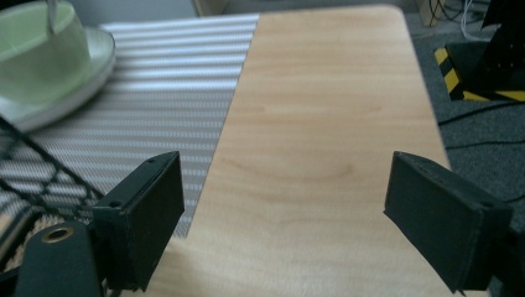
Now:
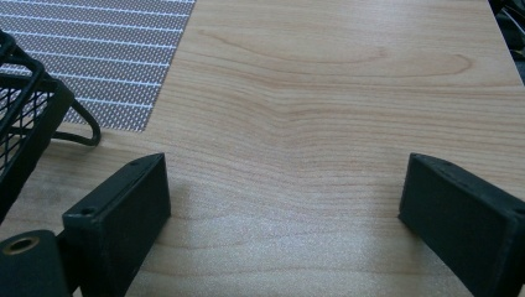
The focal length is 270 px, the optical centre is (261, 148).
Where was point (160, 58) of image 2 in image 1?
[196, 182]
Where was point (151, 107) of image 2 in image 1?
[190, 220]
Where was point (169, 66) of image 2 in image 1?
[201, 188]
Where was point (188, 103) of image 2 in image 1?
[214, 216]
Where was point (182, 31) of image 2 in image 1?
[211, 160]
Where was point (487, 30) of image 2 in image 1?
[431, 145]
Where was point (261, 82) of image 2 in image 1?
[262, 198]
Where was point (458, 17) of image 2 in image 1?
[409, 135]
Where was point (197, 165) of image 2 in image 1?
[219, 263]
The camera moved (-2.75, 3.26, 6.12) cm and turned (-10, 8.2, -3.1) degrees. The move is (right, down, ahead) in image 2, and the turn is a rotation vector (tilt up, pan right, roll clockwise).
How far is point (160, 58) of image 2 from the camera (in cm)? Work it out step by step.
Same point in image 1: (196, 182)
Lens distortion: small
Corrected for the turn = (196, 182) rotated by (10, -8.2, 3.1) degrees = (153, 130)
Shift in y = 130 - 58 = 72 px
Pixels from centre = 130 - 148 = -18 px
Depth = (focal length * move down - pixels from centre * move ahead) / shift = (270 * 3.26 - (-18) * 6.12) / 72 = (880.2 - (-110.16)) / 72 = 990.36 / 72 = 13.8 cm
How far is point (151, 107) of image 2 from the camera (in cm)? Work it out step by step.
Same point in image 1: (190, 220)
Lens distortion: small
Corrected for the turn = (190, 220) rotated by (10, -8.2, 3.1) degrees = (147, 169)
Shift in y = 169 - 107 = 62 px
Pixels from centre = 169 - 148 = 21 px
Depth = (focal length * move down - pixels from centre * move ahead) / shift = (270 * 3.26 - 21 * 6.12) / 62 = (880.2 - 128.52) / 62 = 751.68 / 62 = 12.1 cm
